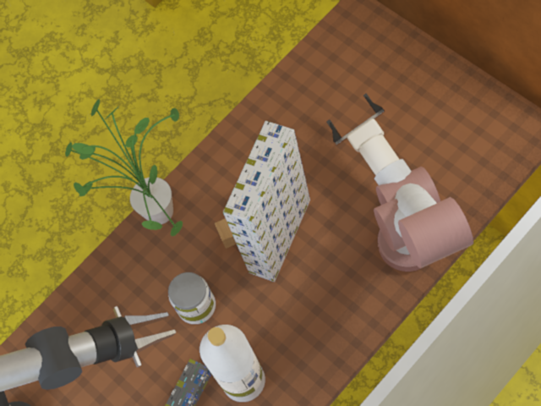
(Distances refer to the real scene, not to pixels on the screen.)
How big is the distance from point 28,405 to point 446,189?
0.975 m

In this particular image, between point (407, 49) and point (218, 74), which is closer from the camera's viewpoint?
point (407, 49)

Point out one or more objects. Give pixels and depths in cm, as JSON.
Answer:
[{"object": "bottle", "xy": [232, 363], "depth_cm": 182.9}]

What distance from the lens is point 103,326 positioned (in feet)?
6.212

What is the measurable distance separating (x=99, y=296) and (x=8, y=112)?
133.7cm

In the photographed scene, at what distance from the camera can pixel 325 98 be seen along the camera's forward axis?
230.8 cm

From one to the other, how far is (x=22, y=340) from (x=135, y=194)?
1.280 feet

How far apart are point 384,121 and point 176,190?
0.485m

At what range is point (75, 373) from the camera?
6.017 ft

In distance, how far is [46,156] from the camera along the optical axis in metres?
3.237

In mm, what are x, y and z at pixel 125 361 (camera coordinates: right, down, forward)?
(-299, 327, 2115)

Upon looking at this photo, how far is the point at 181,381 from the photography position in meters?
2.041

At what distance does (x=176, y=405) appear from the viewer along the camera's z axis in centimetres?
202.3

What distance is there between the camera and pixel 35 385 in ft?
6.954

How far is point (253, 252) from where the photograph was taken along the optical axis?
2.017 metres

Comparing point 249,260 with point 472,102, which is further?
point 472,102

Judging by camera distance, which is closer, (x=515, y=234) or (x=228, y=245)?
(x=515, y=234)

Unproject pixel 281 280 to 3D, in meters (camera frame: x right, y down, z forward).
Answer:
(0.022, 0.162, 2.143)
